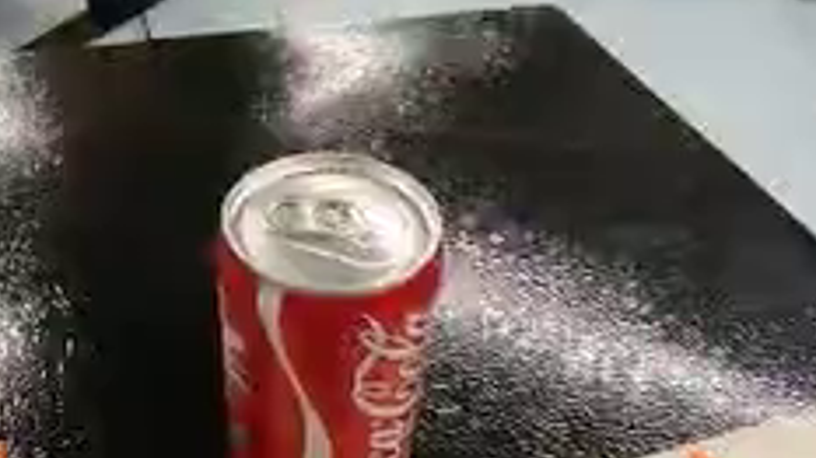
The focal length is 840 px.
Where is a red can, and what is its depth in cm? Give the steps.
Position in the image: (330, 372)
Endpoints: (222, 344), (425, 344)
Size in pixels = 425 - 222 = 203 px
Actual size ≈ 5.2 cm
Distance = focal length × actual size / size in pixels = 840 × 5.2 / 203 = 21.5 cm
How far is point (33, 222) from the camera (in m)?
0.355
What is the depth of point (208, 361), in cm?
30.6
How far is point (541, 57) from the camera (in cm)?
49.5
